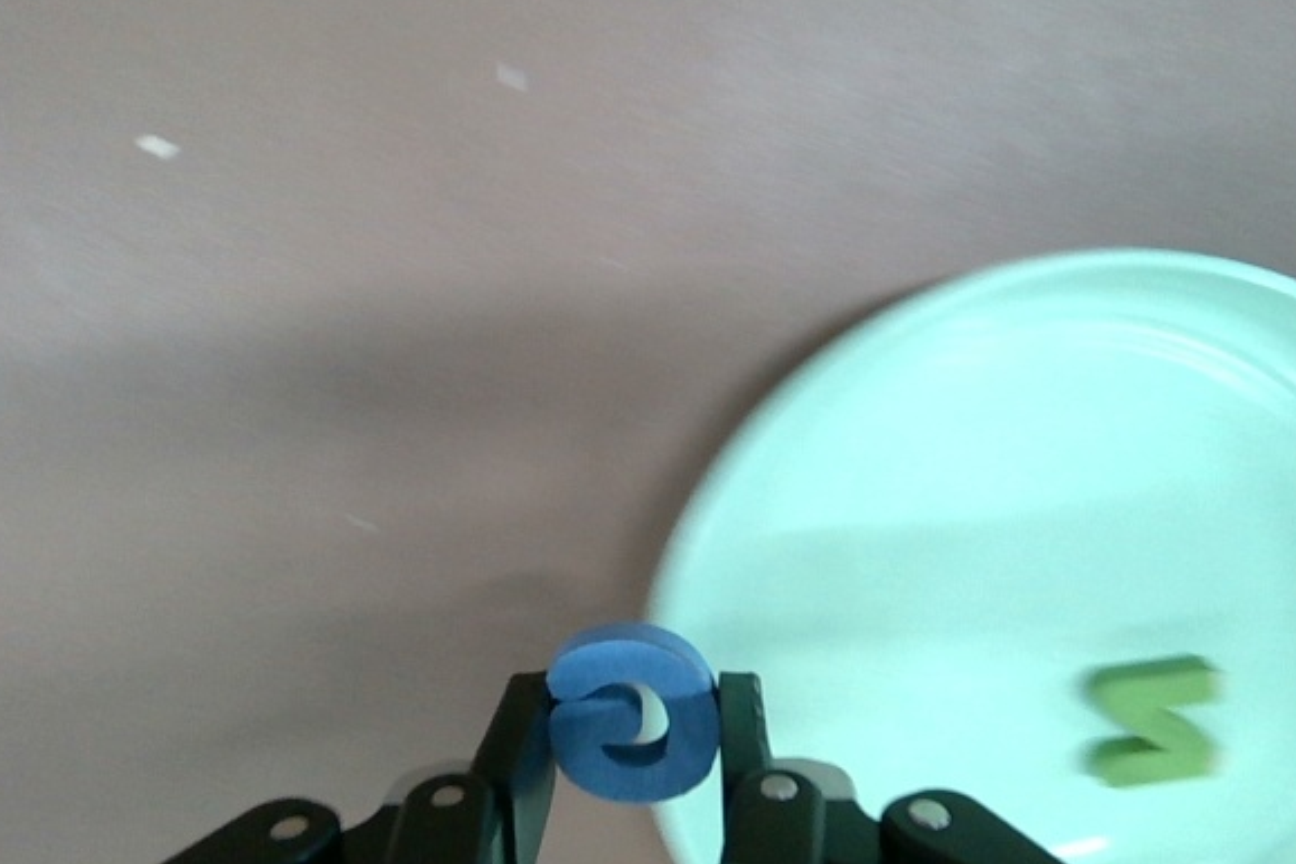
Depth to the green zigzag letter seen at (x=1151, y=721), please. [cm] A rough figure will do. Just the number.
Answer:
21
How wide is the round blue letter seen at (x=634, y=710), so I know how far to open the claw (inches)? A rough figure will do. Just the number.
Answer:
1
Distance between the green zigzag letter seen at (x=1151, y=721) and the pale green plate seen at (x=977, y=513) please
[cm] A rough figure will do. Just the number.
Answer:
7
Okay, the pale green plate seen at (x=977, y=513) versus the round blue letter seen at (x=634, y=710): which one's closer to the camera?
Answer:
round blue letter
